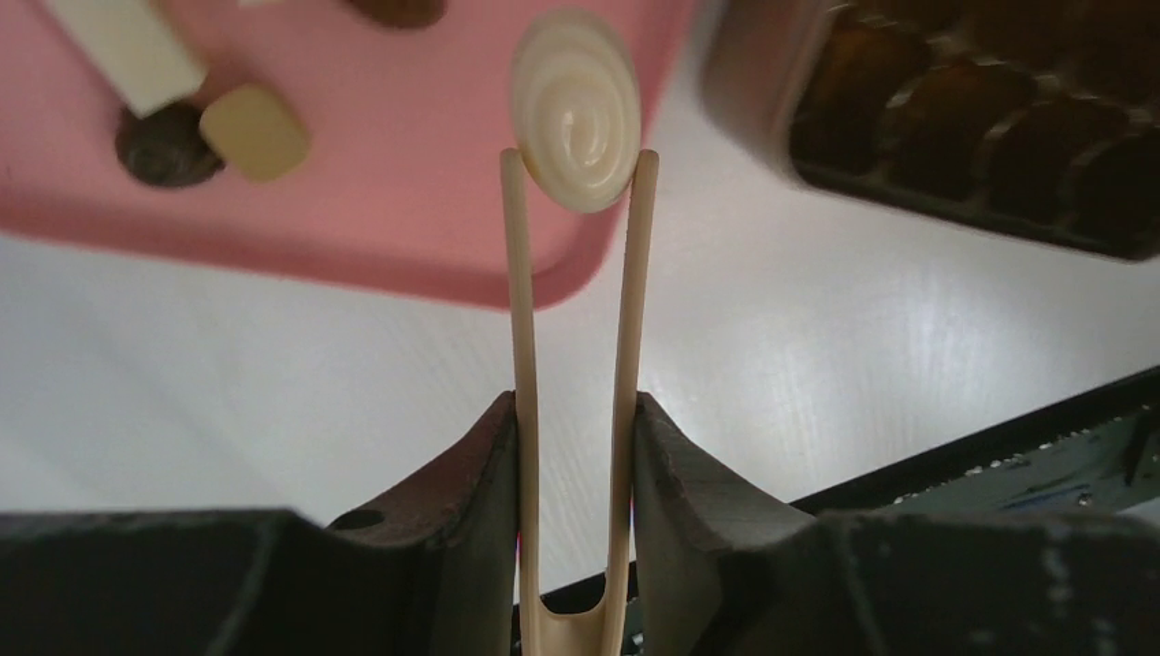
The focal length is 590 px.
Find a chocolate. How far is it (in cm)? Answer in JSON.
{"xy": [167, 157], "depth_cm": 17.5}
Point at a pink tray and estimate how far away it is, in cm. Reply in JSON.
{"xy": [380, 219], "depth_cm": 21.5}
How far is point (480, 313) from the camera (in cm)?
24.8
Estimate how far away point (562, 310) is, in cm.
25.4
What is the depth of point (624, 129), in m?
0.106
